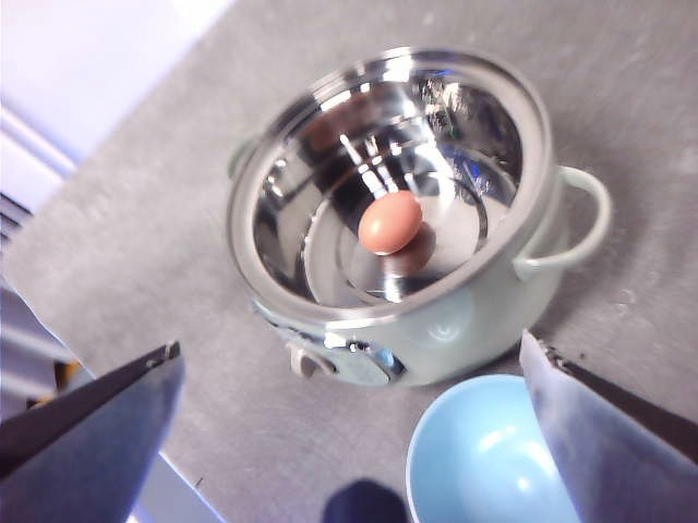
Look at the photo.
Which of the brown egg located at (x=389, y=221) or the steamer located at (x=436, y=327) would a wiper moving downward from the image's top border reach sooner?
the brown egg
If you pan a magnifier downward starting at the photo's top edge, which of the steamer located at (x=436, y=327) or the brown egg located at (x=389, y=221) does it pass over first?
the brown egg
